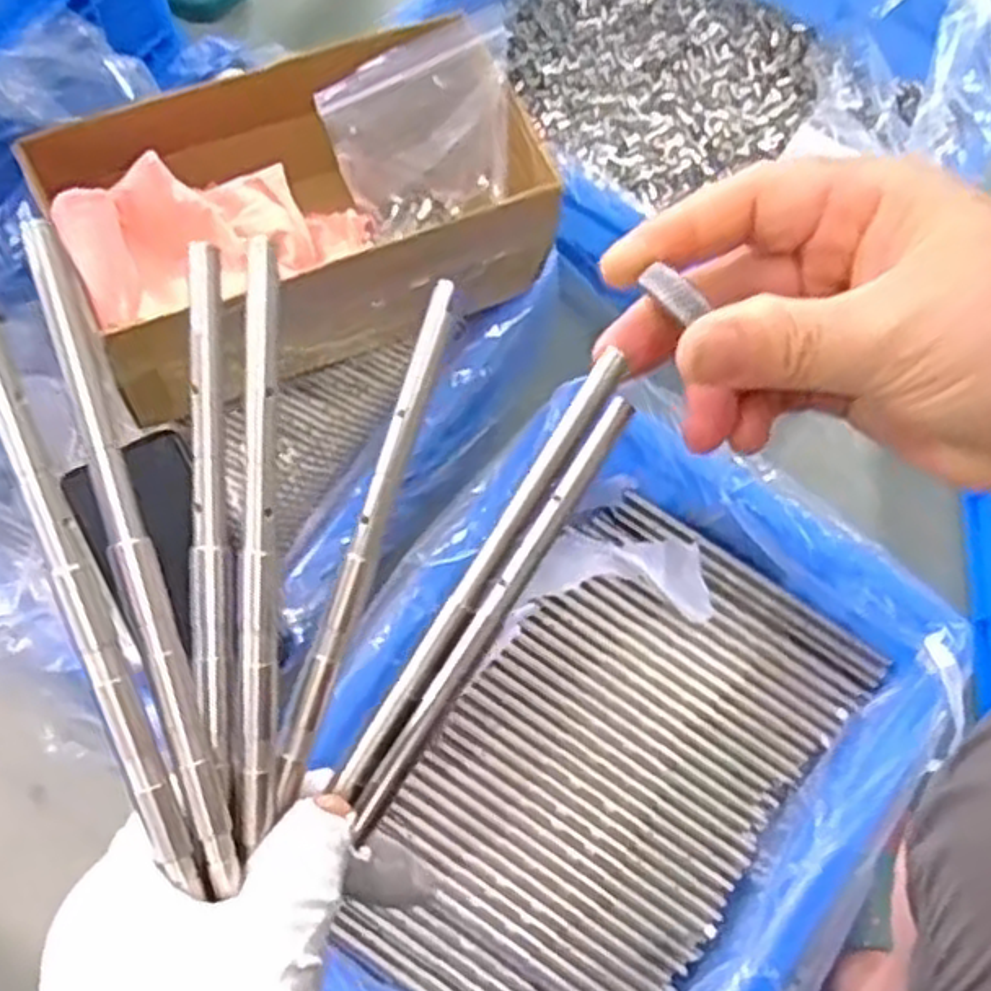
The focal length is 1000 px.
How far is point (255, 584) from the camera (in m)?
0.24
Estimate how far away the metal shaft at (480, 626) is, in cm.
27.7
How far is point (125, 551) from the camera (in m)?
0.23
